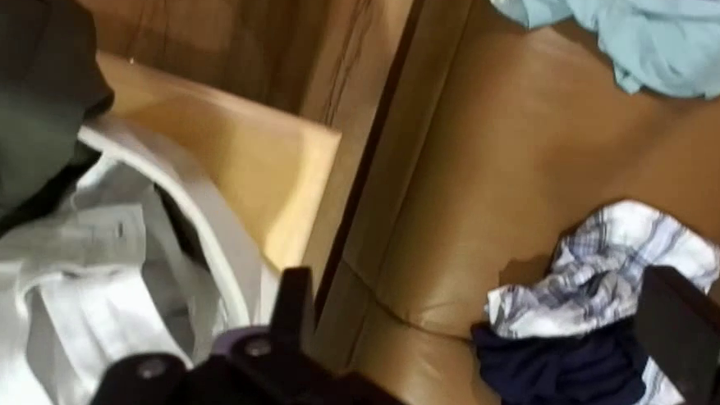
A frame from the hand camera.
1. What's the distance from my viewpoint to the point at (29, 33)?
Around 35.6 centimeters.
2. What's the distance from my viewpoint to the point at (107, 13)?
Around 103.8 centimeters.
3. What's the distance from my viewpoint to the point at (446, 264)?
Around 79.0 centimeters.
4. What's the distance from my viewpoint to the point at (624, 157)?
Around 83.0 centimeters.
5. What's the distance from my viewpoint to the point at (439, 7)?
Around 101.8 centimeters.
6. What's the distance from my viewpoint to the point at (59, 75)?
Around 34.7 centimeters.
